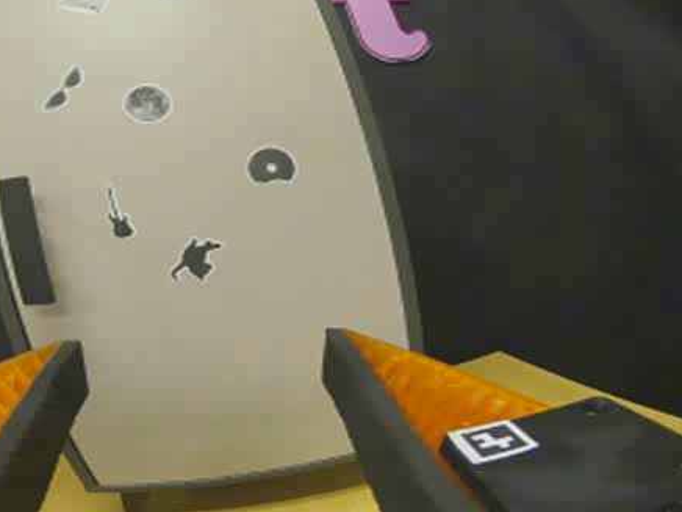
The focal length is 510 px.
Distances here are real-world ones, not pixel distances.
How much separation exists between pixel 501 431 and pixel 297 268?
1.286 feet

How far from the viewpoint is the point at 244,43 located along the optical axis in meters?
0.45

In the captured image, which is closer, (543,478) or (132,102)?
(543,478)

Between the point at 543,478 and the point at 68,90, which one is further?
the point at 68,90

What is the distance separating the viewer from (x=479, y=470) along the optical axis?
0.279ft

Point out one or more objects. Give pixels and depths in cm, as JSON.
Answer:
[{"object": "tall pale cabinet", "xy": [201, 276], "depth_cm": 45.5}, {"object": "black vertical handle", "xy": [25, 240], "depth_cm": 38.0}]

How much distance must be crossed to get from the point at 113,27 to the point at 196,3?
0.293ft

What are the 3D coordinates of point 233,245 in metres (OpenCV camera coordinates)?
(-0.097, -0.011, 0.460)

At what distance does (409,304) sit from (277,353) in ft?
0.46

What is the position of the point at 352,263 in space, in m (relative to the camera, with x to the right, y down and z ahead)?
(0.012, 0.009, 0.495)

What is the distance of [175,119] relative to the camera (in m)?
0.43

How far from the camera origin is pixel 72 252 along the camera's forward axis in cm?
41.6

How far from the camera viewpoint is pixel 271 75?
18.06 inches

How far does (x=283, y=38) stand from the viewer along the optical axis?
1.513 ft

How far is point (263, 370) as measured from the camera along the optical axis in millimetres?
489

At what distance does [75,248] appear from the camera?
41.7cm

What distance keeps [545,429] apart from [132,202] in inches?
16.34
